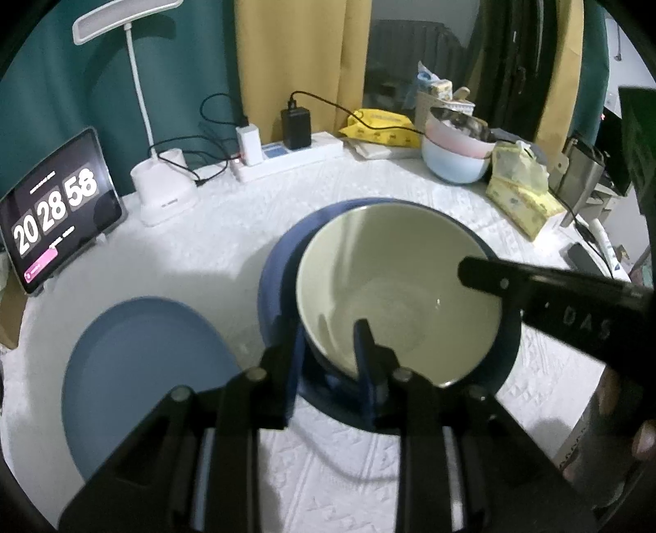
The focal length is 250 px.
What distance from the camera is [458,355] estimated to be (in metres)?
0.126

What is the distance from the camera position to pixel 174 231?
293 millimetres

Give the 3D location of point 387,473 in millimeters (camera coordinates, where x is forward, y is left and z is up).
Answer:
(131, -44, -150)

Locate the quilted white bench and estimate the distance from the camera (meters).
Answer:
[230, 254], 0.267 meters

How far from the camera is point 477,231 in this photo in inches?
11.43

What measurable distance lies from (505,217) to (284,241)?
340 mm

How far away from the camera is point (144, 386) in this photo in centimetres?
15.2

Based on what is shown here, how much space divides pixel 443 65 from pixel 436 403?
121.9cm

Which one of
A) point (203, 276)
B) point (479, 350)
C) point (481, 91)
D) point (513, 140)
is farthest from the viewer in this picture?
point (481, 91)

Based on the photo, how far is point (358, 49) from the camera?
0.313 meters

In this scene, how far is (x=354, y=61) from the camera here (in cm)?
33.1

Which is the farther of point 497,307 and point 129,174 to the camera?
point 129,174

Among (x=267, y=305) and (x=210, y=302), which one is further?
(x=210, y=302)

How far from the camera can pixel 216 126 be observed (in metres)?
0.362

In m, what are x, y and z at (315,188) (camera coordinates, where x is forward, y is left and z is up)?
(0.349, 0.014, 0.108)

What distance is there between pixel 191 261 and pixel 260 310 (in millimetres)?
176

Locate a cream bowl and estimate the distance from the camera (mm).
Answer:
(394, 287), 190 mm

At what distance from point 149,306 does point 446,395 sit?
217 millimetres

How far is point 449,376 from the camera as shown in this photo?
0.115 meters
